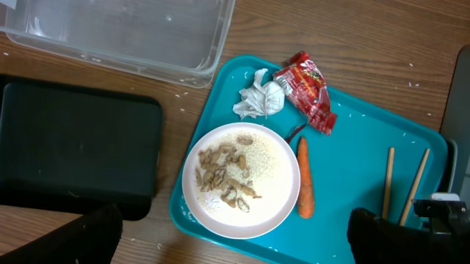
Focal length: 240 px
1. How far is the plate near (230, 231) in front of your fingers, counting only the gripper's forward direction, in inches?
8.1 inches.
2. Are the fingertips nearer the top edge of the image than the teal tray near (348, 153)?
No.
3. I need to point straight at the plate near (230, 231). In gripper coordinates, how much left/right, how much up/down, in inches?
The sideways and vertical offset from the gripper's axis to the plate near (230, 231) is 0.3 inches to the left and 9.5 inches down.
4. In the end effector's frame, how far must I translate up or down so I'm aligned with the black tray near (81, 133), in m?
The up/down offset of the black tray near (81, 133) from the tool axis, in the tool frame, is 0.094 meters down.
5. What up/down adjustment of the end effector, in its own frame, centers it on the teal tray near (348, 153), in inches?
For the arm to point straight at the teal tray near (348, 153), its up/down shift in the tool frame is 5.4 inches down.
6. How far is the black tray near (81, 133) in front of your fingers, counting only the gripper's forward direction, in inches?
10.5 inches.
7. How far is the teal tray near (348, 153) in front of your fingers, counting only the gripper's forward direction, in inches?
10.8 inches.
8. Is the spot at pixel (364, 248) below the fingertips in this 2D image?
Yes.
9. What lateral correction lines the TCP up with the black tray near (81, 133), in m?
0.246 meters to the left to line up with the black tray near (81, 133).
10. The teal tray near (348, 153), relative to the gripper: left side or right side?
Easy: right.
